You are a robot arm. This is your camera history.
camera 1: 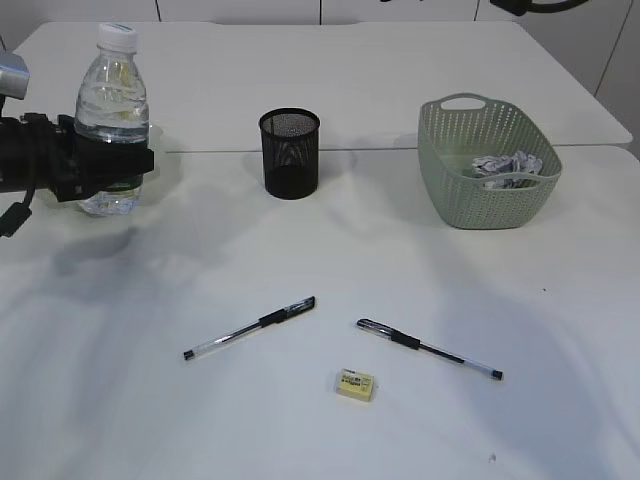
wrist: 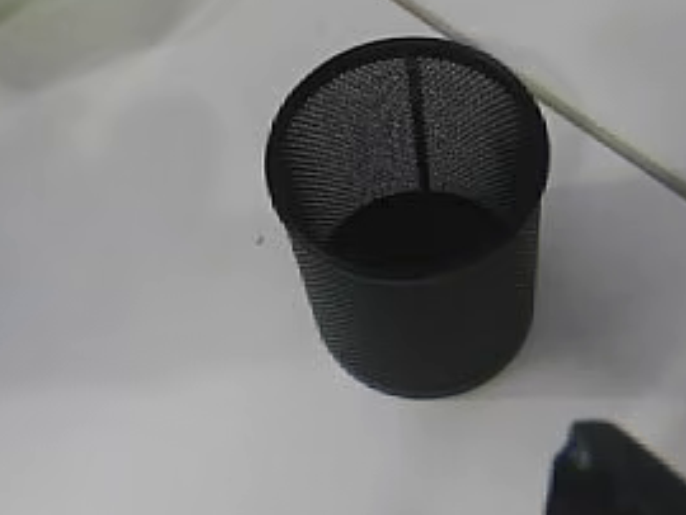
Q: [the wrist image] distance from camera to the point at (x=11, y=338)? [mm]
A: 472 millimeters
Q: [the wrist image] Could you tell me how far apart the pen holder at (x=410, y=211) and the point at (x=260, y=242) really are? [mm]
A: 59 millimeters
